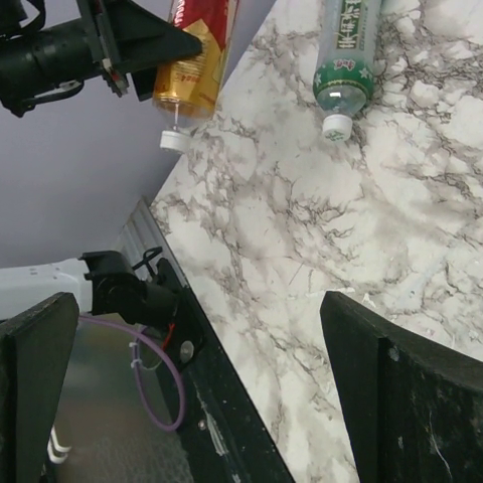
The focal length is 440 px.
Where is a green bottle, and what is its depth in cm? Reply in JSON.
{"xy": [350, 72], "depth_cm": 45.3}
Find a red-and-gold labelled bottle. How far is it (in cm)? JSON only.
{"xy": [187, 85], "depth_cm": 41.7}
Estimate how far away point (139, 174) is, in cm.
84.0
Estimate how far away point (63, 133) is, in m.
0.747
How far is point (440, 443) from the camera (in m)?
0.072
